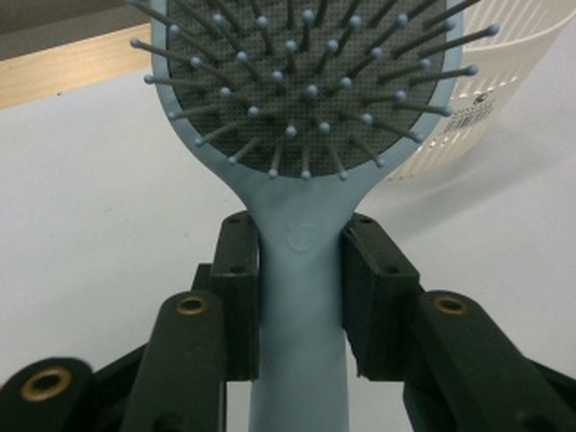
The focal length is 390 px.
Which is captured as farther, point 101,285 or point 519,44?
point 101,285

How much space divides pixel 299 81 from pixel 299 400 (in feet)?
0.233

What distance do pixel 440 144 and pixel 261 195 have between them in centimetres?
17.8

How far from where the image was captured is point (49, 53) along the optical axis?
0.351m

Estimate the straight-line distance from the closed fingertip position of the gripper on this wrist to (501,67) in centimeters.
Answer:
14.7

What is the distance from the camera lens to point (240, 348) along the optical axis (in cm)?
7.8

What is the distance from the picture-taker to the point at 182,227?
0.764ft

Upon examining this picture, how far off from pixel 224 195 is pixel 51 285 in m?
0.111

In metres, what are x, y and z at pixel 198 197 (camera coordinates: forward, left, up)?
(0.246, 0.057, 0.012)

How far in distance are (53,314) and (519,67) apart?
0.269 meters

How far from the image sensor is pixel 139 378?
0.053 meters

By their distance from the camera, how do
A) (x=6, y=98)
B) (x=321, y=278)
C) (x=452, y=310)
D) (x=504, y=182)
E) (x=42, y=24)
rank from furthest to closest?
(x=42, y=24)
(x=6, y=98)
(x=504, y=182)
(x=321, y=278)
(x=452, y=310)

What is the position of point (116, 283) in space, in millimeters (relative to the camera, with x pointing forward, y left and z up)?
(210, 95, -37)

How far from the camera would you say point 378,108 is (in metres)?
0.084

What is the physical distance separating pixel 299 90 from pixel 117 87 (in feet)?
0.878

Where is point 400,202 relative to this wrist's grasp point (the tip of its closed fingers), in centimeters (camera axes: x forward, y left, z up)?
(14.4, -7.0, 1.6)

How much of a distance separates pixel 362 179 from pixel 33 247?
0.690 ft

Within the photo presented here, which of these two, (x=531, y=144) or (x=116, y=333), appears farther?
(x=531, y=144)

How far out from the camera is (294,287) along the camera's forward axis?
0.091m

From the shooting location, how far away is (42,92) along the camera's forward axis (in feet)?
1.050

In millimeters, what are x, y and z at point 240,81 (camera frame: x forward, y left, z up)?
(82, 10, 28)

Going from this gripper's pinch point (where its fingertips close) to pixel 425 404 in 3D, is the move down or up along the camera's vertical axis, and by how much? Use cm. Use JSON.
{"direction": "down", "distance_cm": 2.6}

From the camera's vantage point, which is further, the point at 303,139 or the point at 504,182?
the point at 504,182

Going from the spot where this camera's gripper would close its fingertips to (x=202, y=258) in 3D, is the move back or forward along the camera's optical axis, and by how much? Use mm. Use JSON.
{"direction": "forward", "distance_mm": 109}

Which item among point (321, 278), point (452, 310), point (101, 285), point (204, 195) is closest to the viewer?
point (452, 310)

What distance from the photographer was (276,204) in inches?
3.49

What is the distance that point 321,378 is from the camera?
91 millimetres
